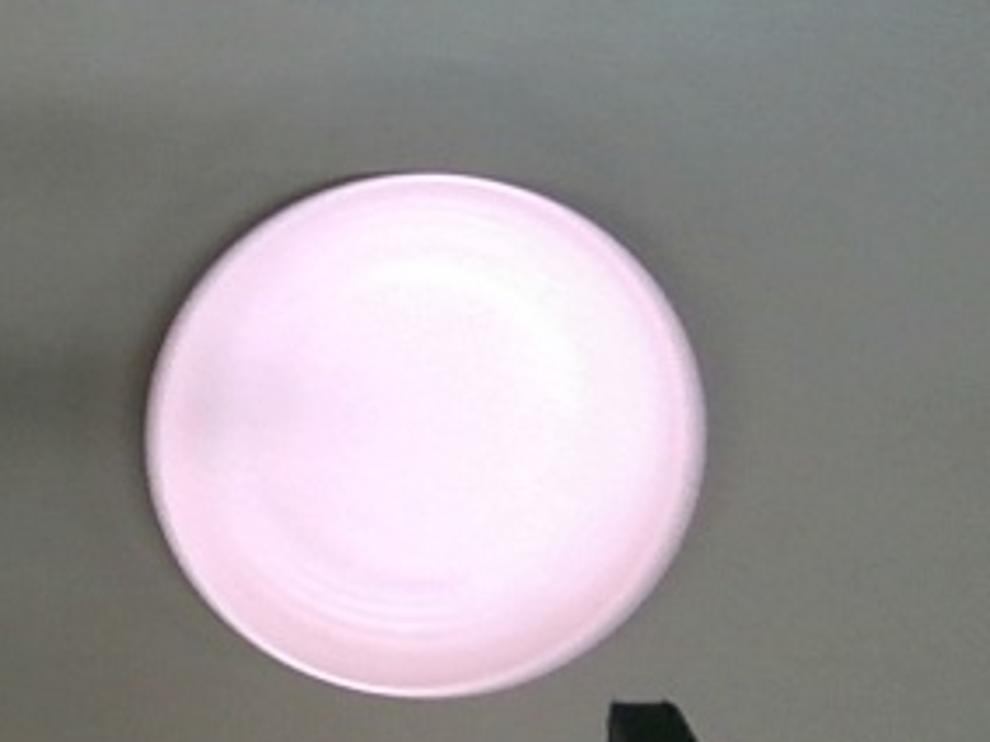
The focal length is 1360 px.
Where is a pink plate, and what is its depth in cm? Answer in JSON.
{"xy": [425, 397], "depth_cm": 50.8}
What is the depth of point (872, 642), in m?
0.53
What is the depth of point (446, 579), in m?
0.52
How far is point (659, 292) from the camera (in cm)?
50.6
